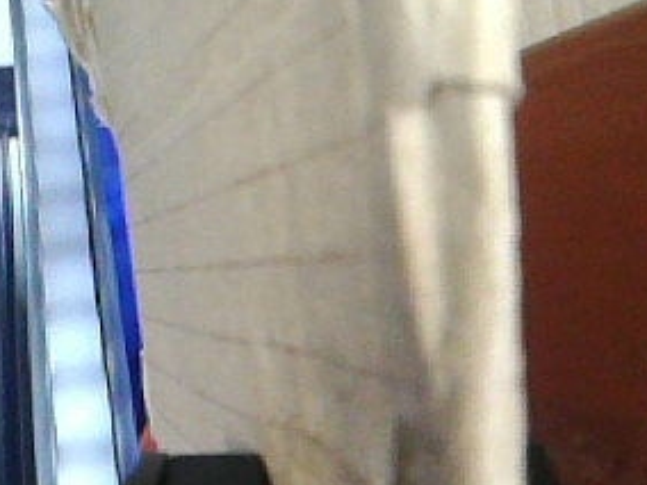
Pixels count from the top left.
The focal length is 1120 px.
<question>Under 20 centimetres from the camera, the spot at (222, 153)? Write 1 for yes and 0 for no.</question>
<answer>1</answer>
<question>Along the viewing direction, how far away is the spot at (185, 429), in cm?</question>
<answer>Close to 17 centimetres.</answer>
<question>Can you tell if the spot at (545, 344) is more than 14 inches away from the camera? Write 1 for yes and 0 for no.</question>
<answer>0</answer>
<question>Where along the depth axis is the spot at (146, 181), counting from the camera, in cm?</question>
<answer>Roughly 18 centimetres.</answer>
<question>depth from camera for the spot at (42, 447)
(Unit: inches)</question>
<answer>Roughly 18 inches from the viewpoint.</answer>
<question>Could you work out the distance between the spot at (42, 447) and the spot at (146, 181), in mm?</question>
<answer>Around 303 millimetres, point to point.</answer>
